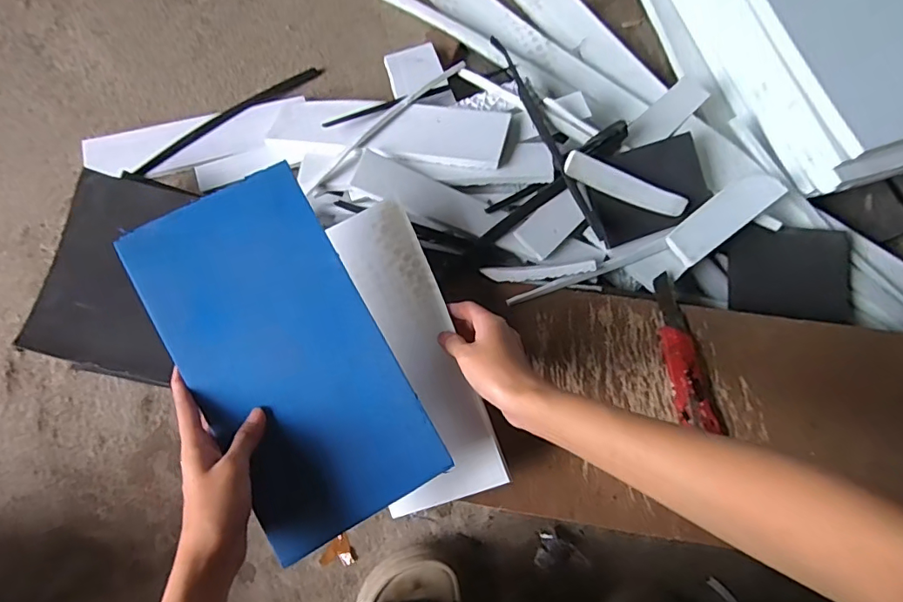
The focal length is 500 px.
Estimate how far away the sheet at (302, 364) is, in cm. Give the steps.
Endpoints: (199, 198), (370, 517)
Real size ≈ 28.6 cm
Apparent size = √((370 − 199)² + (517 − 198)²) = 362 px
Depth = focal length × real size / apparent size = 500 × 28.6 / 362 = 39.5 cm
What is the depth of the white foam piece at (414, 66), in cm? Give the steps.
Endpoints: (388, 78), (440, 61)
Real size ≈ 6.8 cm
Apparent size = √((440 − 388)² + (78 − 61)²) = 55 px
Depth = focal length × real size / apparent size = 500 × 6.8 / 55 = 61.8 cm
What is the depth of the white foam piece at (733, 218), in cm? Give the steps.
Endpoints: (673, 254), (773, 177)
Real size ≈ 13.1 cm
Apparent size = √((773 − 673)² + (254 − 177)²) = 126 px
Depth = focal length × real size / apparent size = 500 × 13.1 / 126 = 52.0 cm
